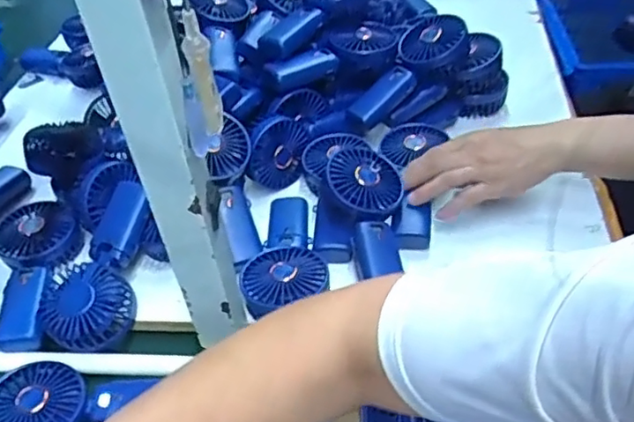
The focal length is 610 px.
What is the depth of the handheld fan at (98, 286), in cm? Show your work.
Edges: (122, 181), (98, 352)
Actual size ≈ 17.7 cm
Size in pixels = √((122 − 98)² + (352 − 181)²) = 173 px
Distance = focal length × actual size / size in pixels = 610 × 17.7 / 173 = 62.4 cm
